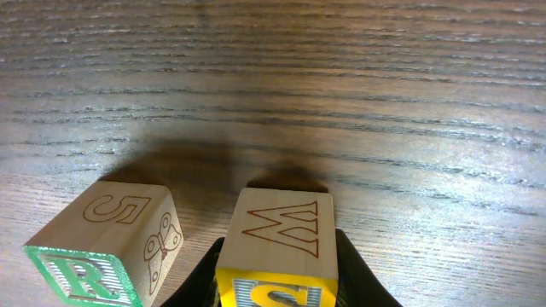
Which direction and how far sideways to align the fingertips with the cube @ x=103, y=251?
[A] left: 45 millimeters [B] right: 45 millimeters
A

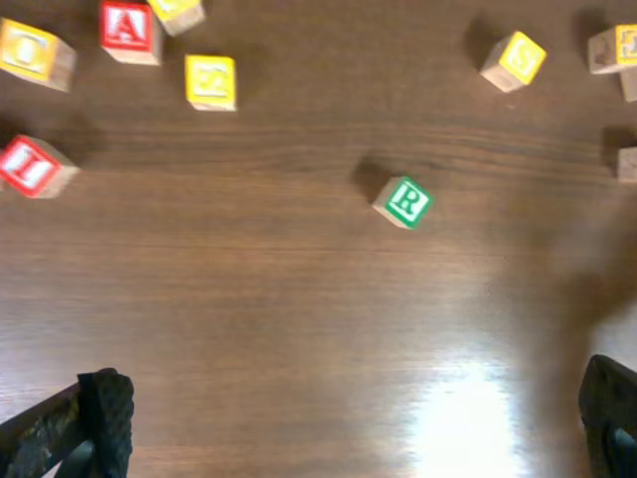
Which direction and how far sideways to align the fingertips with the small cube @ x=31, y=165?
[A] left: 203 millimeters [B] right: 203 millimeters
A

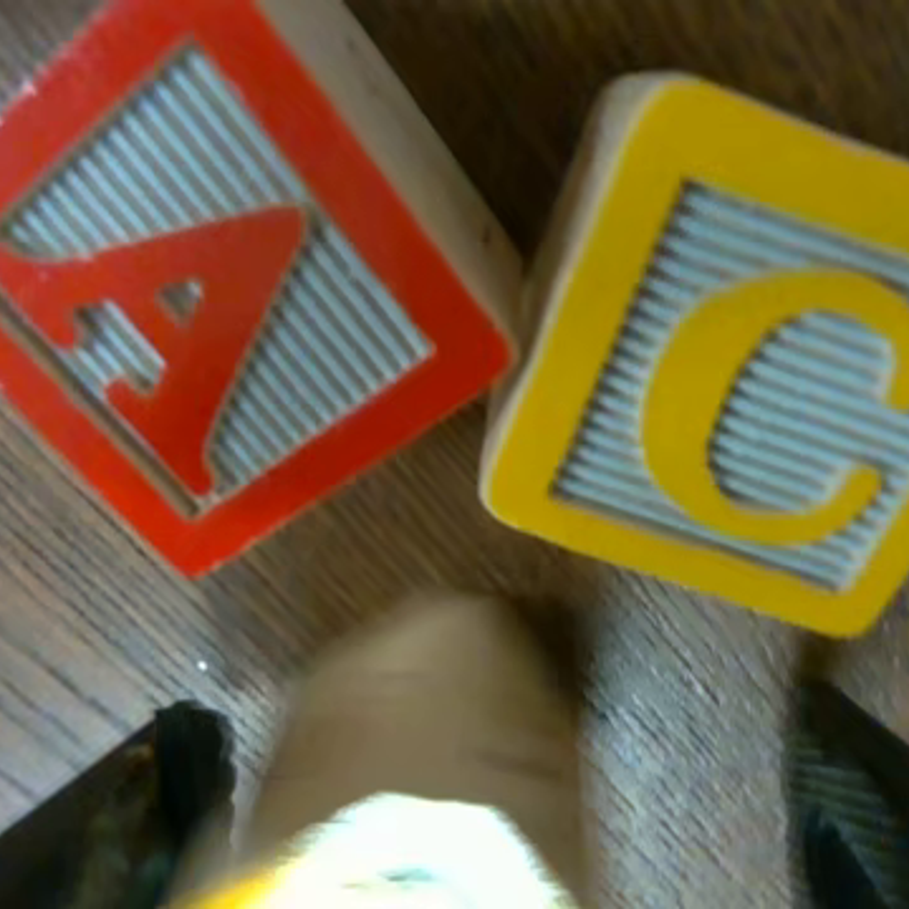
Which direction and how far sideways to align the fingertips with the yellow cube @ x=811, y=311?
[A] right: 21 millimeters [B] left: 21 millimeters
A

